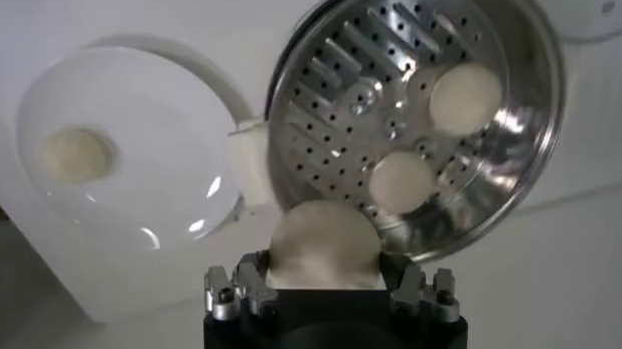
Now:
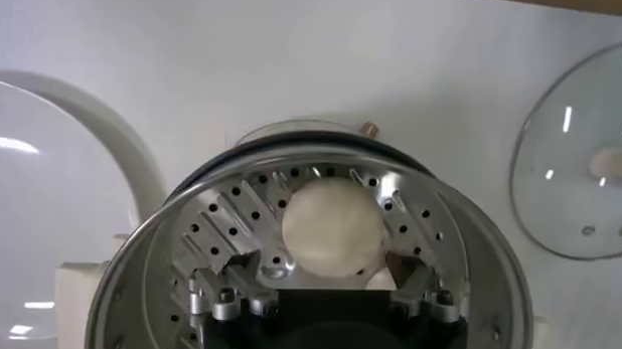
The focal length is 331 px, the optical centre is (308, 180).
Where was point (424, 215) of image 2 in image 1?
[462, 24]
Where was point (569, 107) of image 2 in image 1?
out of view
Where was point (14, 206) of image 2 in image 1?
[139, 149]
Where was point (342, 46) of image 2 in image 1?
out of view
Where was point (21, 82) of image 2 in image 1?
[108, 46]
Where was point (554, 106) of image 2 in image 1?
out of view
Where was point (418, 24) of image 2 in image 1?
out of view
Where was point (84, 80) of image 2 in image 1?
[152, 26]
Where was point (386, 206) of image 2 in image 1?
[431, 28]
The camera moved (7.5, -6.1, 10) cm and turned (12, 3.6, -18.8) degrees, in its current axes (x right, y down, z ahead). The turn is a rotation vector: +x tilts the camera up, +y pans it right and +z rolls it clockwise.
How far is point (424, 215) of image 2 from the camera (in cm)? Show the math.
In image 1: (462, 24)
Lens distortion: small
Corrected for the turn = (462, 24) rotated by (-12, -3.6, 18.8) degrees = (457, 153)
Parallax in y = 153 - 215 = -62 px
Pixels from centre = 153 - 180 = -27 px
Depth = (focal length × move down - pixels from centre × move ahead) / parallax = (331 × (-6.1) - (-27) × 10) / (-62) = (-2019.1 - (-270)) / (-62) = -1749.1 / (-62) = 28.2 cm
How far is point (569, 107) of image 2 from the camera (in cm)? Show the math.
In image 1: out of view, so can't triangulate
Estimated depth ≈ 40.4 cm
